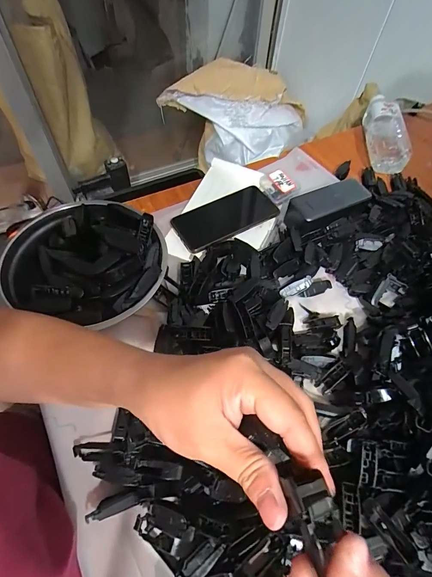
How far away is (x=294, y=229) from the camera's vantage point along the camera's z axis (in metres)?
0.476

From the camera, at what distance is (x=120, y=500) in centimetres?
30.0

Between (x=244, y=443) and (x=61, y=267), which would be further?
(x=61, y=267)

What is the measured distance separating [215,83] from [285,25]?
1.026 feet

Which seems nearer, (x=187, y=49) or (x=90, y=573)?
(x=90, y=573)

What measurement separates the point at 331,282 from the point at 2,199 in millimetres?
1562

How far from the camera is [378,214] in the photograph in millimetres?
505

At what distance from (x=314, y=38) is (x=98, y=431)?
1420 mm

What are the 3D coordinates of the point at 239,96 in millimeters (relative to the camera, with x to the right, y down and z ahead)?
(77, -632, 1039)

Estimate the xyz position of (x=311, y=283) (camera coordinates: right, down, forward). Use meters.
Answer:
(0.134, -0.006, 0.439)

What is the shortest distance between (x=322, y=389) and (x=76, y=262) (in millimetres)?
341

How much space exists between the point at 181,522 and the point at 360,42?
5.440ft

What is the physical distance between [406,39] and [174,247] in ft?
3.097

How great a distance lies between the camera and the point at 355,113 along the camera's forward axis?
0.781m

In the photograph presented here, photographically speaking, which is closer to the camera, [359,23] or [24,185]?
[359,23]

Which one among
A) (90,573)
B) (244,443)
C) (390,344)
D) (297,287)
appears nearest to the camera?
(244,443)

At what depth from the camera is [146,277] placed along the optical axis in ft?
1.248

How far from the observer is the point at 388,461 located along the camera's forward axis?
12.71 inches

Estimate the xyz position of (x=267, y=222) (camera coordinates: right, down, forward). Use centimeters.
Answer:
(8.3, -10.8, 51.0)

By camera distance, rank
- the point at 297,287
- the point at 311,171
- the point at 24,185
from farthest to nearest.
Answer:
the point at 24,185
the point at 311,171
the point at 297,287

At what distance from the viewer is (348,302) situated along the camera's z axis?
1.460 feet

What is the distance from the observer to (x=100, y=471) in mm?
316

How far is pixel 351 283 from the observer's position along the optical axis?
45.3 centimetres
